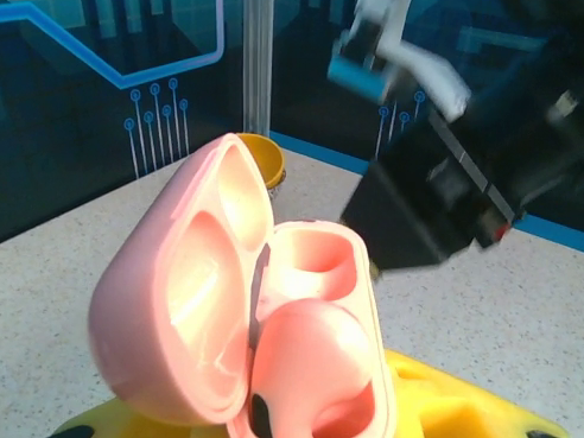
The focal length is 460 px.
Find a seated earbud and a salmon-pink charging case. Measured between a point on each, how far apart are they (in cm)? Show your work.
Seated earbud: at (313, 359), depth: about 5.4 cm
Salmon-pink charging case: at (171, 304), depth: about 5.0 cm
Difference in the image plane: about 1.7 cm
Depth difference = 5.4 - 5.0 = 0.4 cm
Straight-line distance = sqrt(difference in the image plane^2 + depth difference^2) = sqrt(1.7^2 + 0.4^2) = 1.7 cm
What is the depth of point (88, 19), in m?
0.572
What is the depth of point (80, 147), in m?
0.620
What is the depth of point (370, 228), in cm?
23.1
